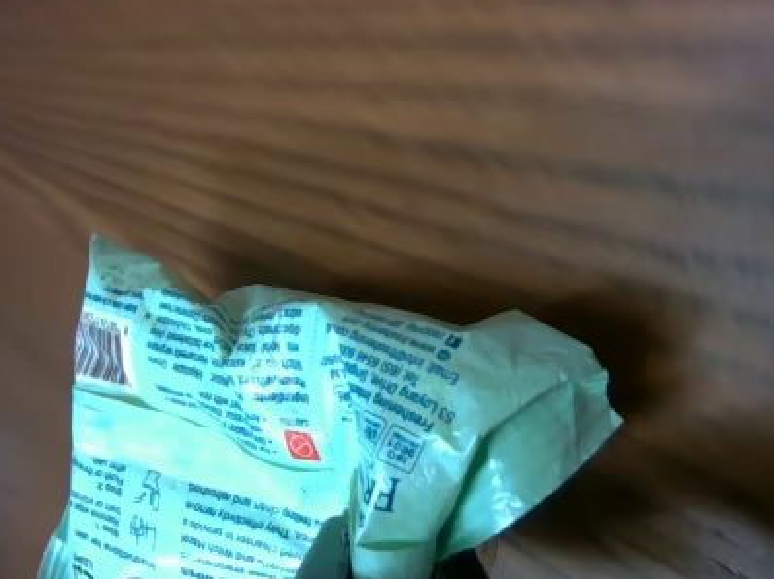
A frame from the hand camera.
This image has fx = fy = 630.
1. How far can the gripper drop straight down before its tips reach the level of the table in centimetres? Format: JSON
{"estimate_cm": 3.3}
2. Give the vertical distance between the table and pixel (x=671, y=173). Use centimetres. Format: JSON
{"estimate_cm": 0.0}
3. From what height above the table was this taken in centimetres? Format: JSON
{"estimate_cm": 9.8}
